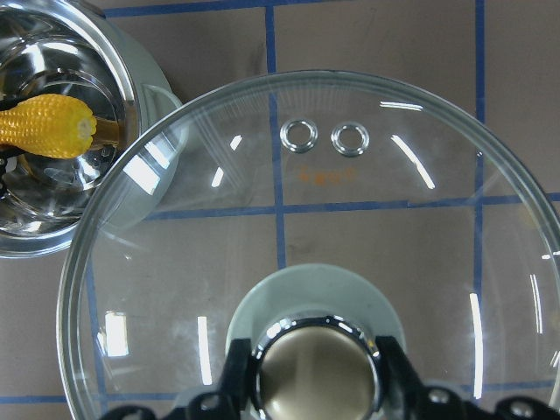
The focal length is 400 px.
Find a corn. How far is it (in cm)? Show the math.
Position in the image: (53, 126)
Edges: (48, 94), (48, 156)
Size in the image = 156 - 94 = 62 px
Actual size: about 5.4 cm
Distance = focal length * actual size / size in the image = 400 * 5.4 / 62 = 34.8 cm
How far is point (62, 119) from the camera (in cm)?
34.5
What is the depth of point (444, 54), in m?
0.46
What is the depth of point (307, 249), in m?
0.48
